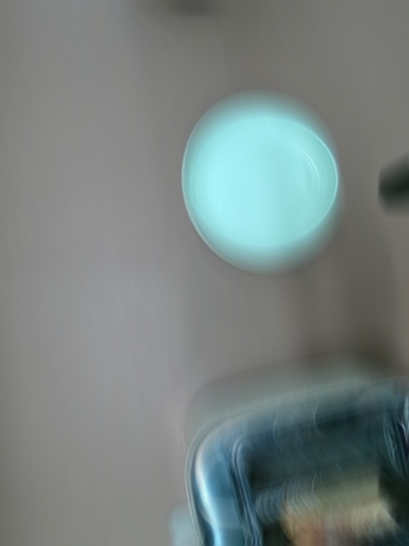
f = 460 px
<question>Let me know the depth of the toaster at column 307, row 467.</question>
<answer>0.447 meters.</answer>
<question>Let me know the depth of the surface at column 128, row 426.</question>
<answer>0.582 meters.</answer>
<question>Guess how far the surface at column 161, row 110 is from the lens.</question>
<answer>0.613 meters.</answer>
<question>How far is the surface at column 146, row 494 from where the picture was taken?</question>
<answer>0.576 meters.</answer>
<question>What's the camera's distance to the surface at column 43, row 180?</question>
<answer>0.601 meters.</answer>
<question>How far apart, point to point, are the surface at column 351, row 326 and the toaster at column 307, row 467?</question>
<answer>0.218 meters.</answer>
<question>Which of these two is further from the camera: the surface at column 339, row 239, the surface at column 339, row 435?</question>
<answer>The surface at column 339, row 239.</answer>
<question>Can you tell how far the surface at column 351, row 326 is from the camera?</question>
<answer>0.601 meters.</answer>
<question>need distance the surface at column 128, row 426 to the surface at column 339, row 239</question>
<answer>0.367 meters.</answer>
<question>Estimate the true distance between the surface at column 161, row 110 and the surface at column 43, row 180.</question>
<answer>0.176 meters.</answer>
